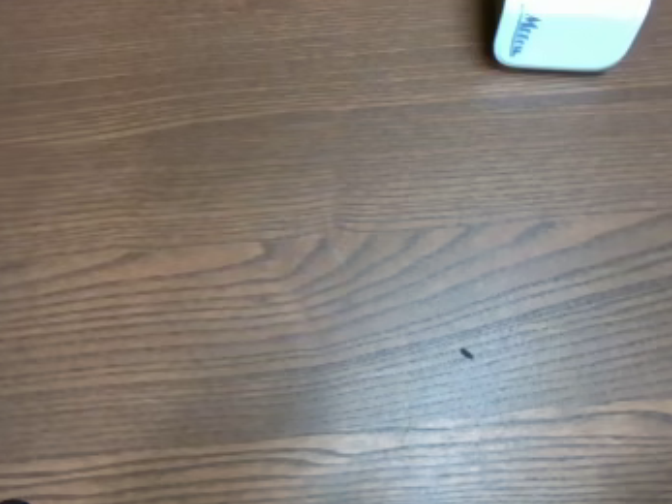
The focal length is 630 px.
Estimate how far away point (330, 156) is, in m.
0.412
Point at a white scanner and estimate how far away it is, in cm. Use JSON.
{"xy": [572, 8], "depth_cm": 38.1}
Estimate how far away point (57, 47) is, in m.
0.427
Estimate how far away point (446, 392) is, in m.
0.376
